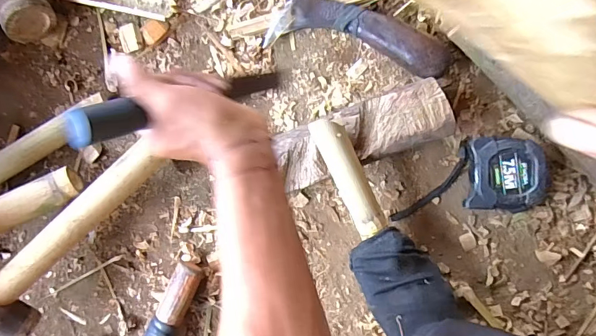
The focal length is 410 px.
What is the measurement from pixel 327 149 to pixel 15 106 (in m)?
0.449

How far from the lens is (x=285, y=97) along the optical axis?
21.20 inches

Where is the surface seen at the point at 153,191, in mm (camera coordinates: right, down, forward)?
(-198, 33, 545)

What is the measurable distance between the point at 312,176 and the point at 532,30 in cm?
36.1

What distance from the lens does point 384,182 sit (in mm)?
529

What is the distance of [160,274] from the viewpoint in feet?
1.772

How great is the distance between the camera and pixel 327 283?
0.528 meters

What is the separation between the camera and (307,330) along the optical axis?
0.869 ft

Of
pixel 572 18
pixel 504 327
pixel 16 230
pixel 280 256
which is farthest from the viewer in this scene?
pixel 16 230

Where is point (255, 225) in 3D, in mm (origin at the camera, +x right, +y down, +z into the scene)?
(-30, 40, 279)

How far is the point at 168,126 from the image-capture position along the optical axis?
0.294 metres

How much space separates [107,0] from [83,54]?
82mm

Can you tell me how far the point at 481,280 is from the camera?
51.7 centimetres

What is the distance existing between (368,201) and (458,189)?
0.129m

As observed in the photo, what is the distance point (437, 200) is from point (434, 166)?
0.138 ft

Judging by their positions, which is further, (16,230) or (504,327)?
(16,230)

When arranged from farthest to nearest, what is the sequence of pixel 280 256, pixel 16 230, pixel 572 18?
1. pixel 16 230
2. pixel 280 256
3. pixel 572 18

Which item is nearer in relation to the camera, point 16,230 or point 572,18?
point 572,18

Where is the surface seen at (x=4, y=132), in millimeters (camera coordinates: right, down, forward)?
(-422, -51, 557)

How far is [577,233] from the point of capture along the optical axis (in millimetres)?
510

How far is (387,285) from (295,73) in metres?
0.283

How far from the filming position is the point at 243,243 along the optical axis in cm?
27.5
